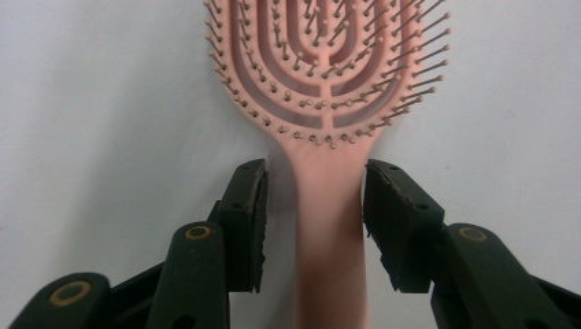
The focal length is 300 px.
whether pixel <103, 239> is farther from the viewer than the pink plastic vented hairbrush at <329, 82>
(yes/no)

Yes.

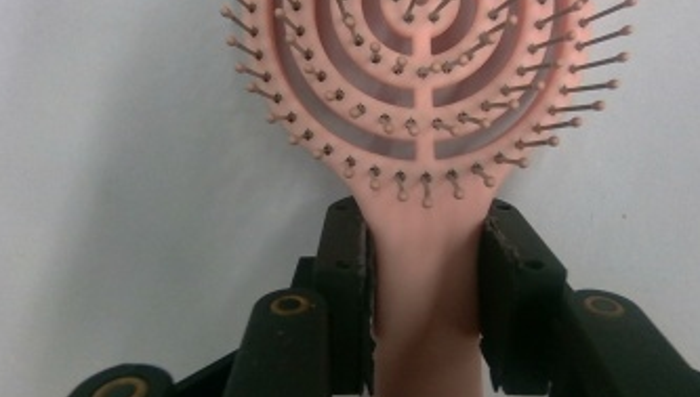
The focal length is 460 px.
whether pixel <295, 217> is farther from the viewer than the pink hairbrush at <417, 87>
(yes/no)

Yes.

